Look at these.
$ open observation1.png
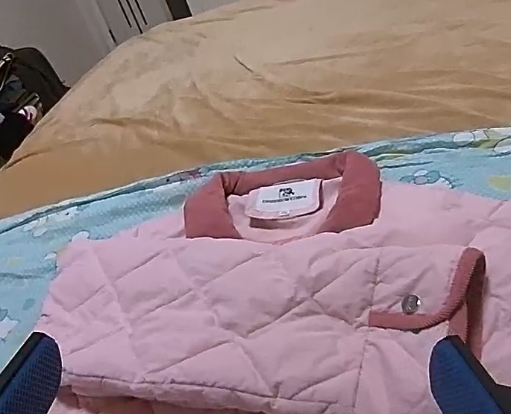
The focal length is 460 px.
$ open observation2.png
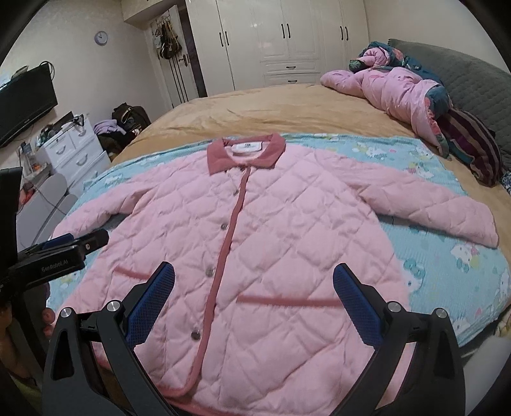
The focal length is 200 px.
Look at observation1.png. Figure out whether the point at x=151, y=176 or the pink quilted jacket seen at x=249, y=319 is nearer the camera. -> The nearer one is the pink quilted jacket seen at x=249, y=319.
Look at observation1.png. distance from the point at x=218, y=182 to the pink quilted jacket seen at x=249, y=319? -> Looks like 252 mm.
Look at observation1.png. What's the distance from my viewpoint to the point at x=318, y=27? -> Roughly 1112 mm.
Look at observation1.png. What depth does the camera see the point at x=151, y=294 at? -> The point at x=151, y=294 sits about 413 mm away.
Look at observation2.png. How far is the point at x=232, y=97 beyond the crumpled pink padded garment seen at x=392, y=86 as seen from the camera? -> The point at x=232, y=97 sits 735 mm further back.
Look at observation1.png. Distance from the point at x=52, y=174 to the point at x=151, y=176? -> approx 290 mm
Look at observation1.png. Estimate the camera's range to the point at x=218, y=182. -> I'd say 573 mm.
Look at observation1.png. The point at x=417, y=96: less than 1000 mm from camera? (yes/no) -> Yes.
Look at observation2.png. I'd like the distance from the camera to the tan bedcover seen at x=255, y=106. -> Close to 1031 mm.
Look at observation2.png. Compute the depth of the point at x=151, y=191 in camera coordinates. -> It's 460 mm away.
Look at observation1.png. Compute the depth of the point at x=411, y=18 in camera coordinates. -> Around 989 mm.
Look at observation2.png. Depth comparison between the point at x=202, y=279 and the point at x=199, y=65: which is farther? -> The farther one is the point at x=199, y=65.
